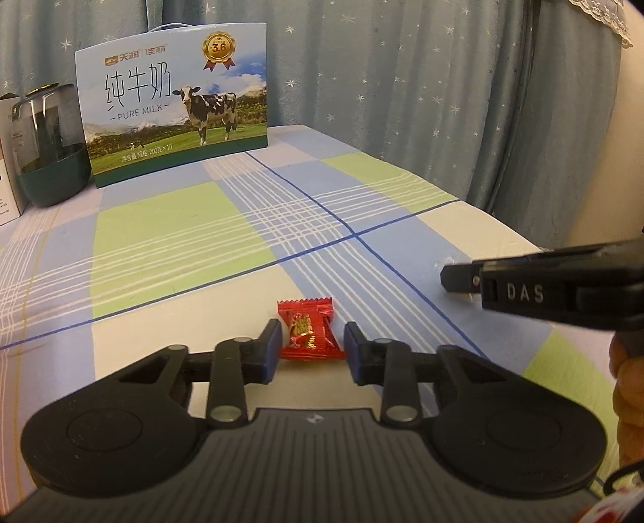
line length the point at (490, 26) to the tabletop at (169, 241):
1111 mm
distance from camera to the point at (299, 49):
556 mm
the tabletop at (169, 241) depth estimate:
241 mm
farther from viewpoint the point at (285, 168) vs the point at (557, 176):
the point at (557, 176)
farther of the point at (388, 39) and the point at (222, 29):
the point at (388, 39)
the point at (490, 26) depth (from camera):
649 mm
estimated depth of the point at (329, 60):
613 mm
